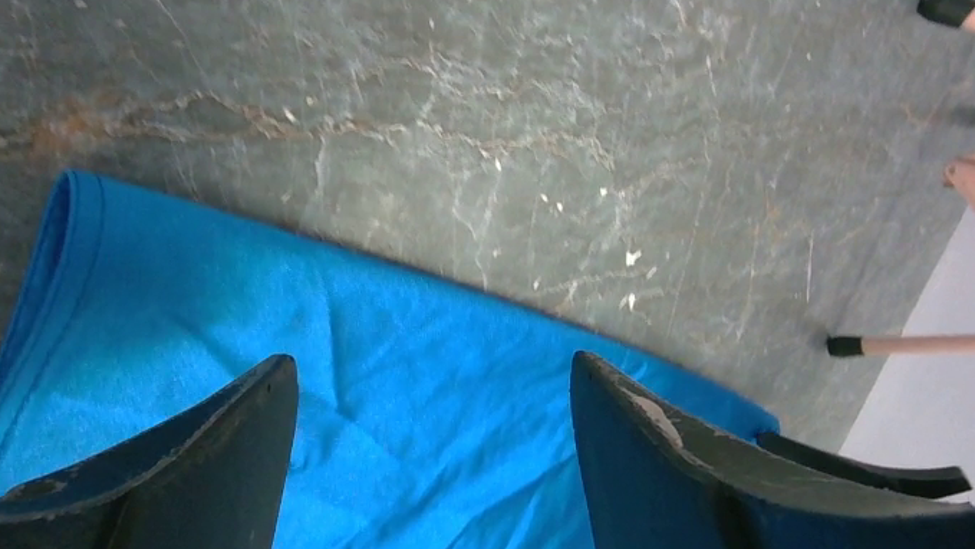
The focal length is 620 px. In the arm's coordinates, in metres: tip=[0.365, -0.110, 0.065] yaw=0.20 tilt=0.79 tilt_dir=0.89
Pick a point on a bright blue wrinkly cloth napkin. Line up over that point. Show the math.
Bright blue wrinkly cloth napkin: at (431, 541)
Where the gripper would land: (324, 297)
Offset right in the picture ≈ 0.045 m
Offset up in the picture ≈ -0.132 m
Picture right, in the arm's axes = (cos(yaw), sin(yaw)) = (cos(0.20), sin(0.20)) = (0.980, 0.199)
Picture up, in the arm's axes = (-sin(yaw), cos(yaw)) = (-0.199, 0.980)
Move = offset right × picture right + offset up × picture up = 0.045 × (0.980, 0.199) + (-0.132) × (-0.199, 0.980) = (0.070, -0.120) m
Goal = tip + move = (0.365, -0.110) + (0.070, -0.120) = (0.435, -0.230) m
Length of the move = √(0.070² + (-0.120)²) = 0.139 m
Lined up before the move (within 0.02 m)? 0.139 ≥ 0.02, so no
